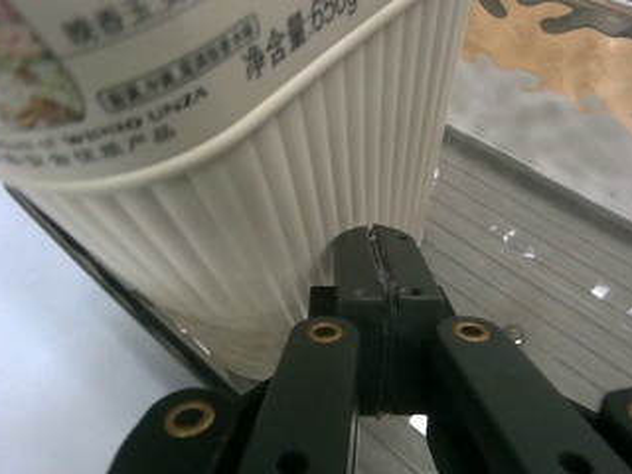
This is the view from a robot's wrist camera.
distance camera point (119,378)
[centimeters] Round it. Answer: 16cm from the camera.
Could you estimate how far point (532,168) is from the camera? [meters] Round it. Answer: About 0.19m.
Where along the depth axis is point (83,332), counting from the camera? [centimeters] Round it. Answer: Looks like 17cm.
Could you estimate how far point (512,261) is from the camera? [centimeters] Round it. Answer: Its depth is about 17cm.
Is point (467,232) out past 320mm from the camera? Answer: No.
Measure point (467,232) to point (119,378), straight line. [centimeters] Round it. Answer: It comes to 15cm.
